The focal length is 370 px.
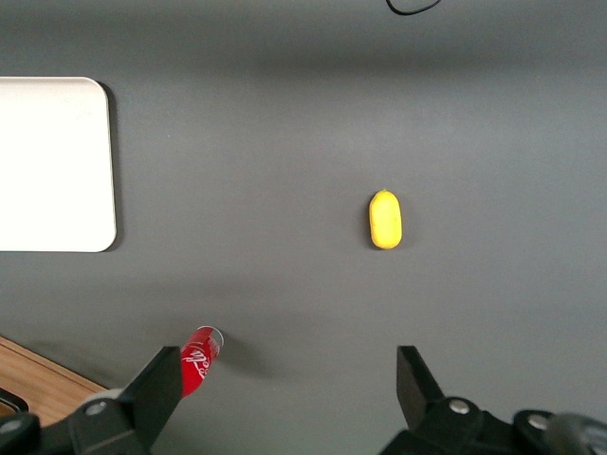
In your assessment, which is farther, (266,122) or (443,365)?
(443,365)

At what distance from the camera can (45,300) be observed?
59.5 cm

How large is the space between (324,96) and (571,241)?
17.88 inches

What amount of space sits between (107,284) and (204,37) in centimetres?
41.8

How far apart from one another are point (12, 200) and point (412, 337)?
67.8 cm

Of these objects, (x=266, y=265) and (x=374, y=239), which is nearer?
(x=374, y=239)

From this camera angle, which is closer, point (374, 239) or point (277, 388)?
point (374, 239)

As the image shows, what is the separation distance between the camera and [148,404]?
11.2 centimetres

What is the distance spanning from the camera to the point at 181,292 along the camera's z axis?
1.943 feet

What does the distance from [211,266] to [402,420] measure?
41.4 cm

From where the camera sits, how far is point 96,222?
57.7 cm

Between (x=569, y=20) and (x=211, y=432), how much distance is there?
867 millimetres

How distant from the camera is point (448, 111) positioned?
55.4cm

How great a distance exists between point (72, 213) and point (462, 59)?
650mm

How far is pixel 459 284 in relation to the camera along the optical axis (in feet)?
1.929

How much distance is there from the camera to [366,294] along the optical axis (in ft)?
1.937

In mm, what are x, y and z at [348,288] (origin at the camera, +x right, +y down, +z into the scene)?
(66, 98, 589)

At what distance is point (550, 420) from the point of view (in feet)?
0.288

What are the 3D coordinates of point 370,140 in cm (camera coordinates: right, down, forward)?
(9.6, -13.4, 56.0)

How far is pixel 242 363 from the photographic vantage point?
607mm

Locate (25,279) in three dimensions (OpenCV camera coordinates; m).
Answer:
(-0.461, 0.084, 0.591)
